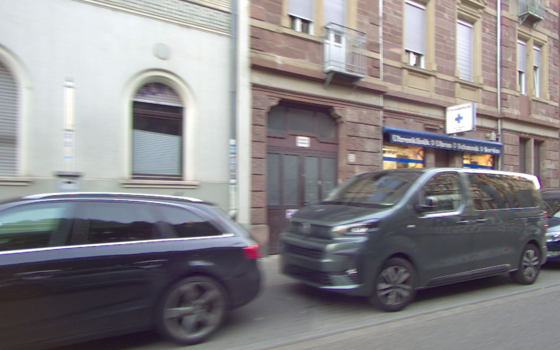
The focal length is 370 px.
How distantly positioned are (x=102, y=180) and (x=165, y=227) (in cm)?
371

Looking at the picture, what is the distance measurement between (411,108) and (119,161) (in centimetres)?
836

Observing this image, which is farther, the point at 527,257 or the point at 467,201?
the point at 527,257

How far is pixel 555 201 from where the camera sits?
1052cm

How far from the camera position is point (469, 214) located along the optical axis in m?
5.50

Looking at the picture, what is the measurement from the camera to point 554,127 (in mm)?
15733

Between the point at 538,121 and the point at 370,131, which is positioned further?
the point at 538,121

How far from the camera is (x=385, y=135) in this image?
10.5 metres

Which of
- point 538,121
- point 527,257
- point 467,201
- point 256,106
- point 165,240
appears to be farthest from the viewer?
point 538,121

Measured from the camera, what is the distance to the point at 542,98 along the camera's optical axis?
594 inches

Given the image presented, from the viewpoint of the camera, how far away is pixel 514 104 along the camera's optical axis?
14.1 meters

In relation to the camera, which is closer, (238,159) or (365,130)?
(238,159)

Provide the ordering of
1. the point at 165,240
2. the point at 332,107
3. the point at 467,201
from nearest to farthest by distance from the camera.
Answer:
the point at 165,240 < the point at 467,201 < the point at 332,107

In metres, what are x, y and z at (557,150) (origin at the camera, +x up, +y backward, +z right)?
(0.96, -15.99, 11.58)

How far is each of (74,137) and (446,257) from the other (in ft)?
20.7

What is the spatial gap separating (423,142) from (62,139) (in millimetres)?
9448

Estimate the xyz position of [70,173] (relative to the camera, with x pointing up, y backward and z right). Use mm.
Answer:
(18, -5721, -3327)

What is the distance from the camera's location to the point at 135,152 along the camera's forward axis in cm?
731

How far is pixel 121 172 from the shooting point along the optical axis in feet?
22.4

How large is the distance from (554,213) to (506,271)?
294 cm

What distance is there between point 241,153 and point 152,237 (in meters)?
4.61

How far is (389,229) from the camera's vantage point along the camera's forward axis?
4.69 m

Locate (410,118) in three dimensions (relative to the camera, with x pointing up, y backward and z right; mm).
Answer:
(1588, -11047, 3812)
